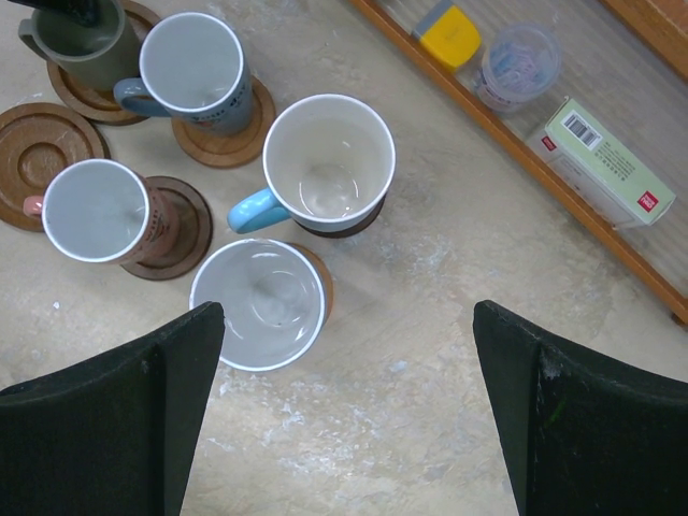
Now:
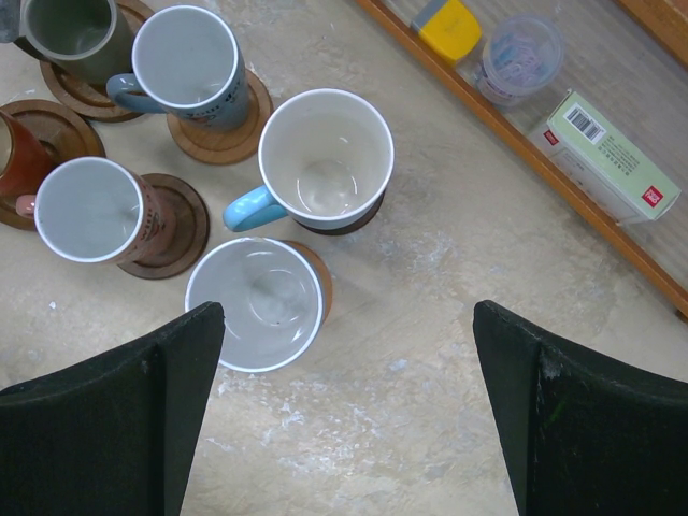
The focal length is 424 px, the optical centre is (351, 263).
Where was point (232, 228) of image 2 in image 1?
[236, 230]
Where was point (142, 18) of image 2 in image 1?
[148, 24]
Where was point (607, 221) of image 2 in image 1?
[604, 226]
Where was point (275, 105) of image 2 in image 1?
[279, 110]
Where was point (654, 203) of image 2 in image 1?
[649, 208]
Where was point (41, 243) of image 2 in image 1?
[46, 244]
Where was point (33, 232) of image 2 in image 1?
[39, 233]
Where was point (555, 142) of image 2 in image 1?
[552, 148]
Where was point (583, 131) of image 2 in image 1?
[580, 137]
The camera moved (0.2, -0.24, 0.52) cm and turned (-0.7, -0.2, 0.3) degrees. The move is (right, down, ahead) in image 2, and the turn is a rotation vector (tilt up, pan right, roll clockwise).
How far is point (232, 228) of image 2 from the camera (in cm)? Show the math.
Match in image 1: (236, 230)
Lens distortion: small
Corrected for the turn = (236, 230) rotated by (0.7, 0.2, -0.3) degrees = (237, 225)
Parallax in x = 237 − 232 = 5 px, too small to triangulate
Depth by eye ≈ 26.8 cm
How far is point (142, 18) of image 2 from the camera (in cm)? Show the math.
Match in image 1: (148, 24)
Lens distortion: small
Corrected for the turn = (148, 24) rotated by (0.7, 0.2, -0.3) degrees = (147, 19)
Parallax in x = 147 − 142 = 5 px, too small to triangulate
Depth by eye ≈ 35.6 cm
